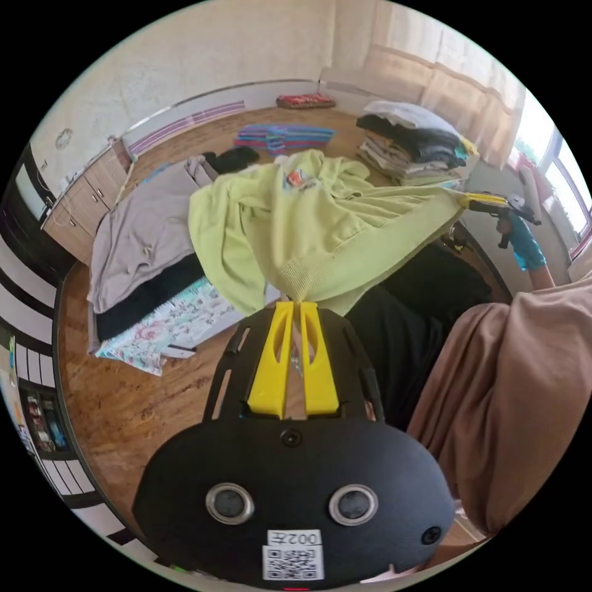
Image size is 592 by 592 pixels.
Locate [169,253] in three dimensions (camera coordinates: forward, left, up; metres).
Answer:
(0.336, 0.304, 0.110)

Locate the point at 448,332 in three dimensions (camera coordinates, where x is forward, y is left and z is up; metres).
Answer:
(0.216, -0.242, -0.052)

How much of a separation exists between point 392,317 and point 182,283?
0.431 meters

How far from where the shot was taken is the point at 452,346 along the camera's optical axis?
186 mm

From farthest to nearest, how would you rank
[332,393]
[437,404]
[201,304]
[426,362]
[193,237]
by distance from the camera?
1. [201,304]
2. [193,237]
3. [426,362]
4. [437,404]
5. [332,393]

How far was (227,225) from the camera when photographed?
1.148 ft

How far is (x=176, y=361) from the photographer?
77.1cm

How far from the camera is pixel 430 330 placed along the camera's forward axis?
22.3cm

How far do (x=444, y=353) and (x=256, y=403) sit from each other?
0.258 metres

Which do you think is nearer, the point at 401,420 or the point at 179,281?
the point at 401,420

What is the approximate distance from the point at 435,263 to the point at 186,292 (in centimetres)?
54.9

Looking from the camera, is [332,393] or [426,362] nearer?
[332,393]

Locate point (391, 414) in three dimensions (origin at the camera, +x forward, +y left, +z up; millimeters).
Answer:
(171, -116, -143)

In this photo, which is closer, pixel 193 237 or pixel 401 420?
pixel 401 420

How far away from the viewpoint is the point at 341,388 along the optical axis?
0.066m

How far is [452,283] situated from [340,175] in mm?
442

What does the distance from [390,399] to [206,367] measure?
0.854m

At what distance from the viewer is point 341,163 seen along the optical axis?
444 mm

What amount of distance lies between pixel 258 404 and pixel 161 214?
0.590 meters

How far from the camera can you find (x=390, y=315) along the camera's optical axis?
241 mm

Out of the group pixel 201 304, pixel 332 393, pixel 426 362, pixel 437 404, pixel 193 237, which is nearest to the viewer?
pixel 332 393

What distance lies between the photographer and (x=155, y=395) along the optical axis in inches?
27.24

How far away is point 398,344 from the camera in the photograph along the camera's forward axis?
208 mm
